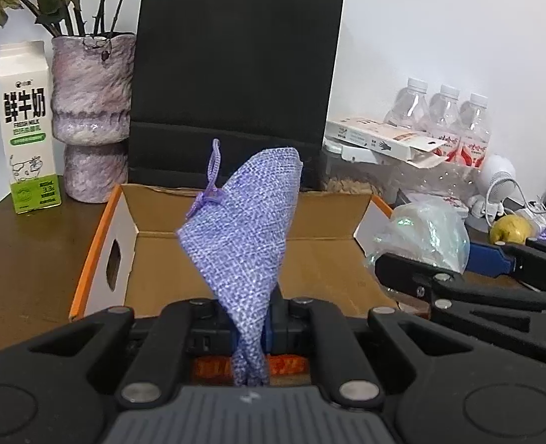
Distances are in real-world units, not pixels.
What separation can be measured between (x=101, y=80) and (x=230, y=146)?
0.19 m

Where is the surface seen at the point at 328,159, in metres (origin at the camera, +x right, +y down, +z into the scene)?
(0.075, -0.083, 0.491)

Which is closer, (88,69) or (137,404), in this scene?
(137,404)

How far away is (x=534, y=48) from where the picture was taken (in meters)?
0.51

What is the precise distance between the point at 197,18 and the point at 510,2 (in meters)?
0.54

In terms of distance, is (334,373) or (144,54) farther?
(144,54)

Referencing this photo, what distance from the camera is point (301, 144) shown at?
1.539ft

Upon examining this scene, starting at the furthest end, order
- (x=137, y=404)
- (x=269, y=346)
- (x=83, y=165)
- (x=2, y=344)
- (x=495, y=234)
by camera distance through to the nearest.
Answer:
(x=495, y=234), (x=83, y=165), (x=2, y=344), (x=269, y=346), (x=137, y=404)

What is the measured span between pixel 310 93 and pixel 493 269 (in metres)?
0.32

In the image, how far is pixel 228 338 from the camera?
10.0cm

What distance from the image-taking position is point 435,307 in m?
0.14

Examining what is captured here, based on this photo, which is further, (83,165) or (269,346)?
(83,165)

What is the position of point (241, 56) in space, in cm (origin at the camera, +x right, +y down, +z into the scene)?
(-3.7, -20.1, 41.9)

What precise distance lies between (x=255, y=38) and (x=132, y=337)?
16.05 inches

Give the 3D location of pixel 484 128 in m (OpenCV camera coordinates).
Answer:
(0.360, -0.149, 0.540)

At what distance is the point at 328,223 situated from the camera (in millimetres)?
491

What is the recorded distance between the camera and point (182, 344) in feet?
0.26

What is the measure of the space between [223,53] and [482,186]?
1.570 ft

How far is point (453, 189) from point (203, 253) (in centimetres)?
57.5

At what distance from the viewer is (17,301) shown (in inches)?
12.03

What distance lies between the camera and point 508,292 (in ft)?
0.44

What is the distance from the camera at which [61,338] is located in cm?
7.4

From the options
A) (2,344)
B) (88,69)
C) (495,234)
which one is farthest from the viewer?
(495,234)
